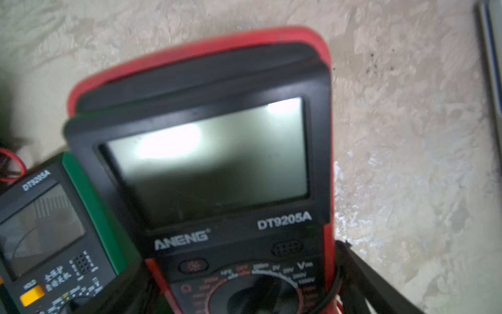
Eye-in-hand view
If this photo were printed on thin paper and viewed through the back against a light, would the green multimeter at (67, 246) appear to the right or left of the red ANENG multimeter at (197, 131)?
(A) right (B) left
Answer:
A
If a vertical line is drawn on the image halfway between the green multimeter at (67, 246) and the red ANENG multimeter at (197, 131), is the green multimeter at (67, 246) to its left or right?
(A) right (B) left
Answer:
B
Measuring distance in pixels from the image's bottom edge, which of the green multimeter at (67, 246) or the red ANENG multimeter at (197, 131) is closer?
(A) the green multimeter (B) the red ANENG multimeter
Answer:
A
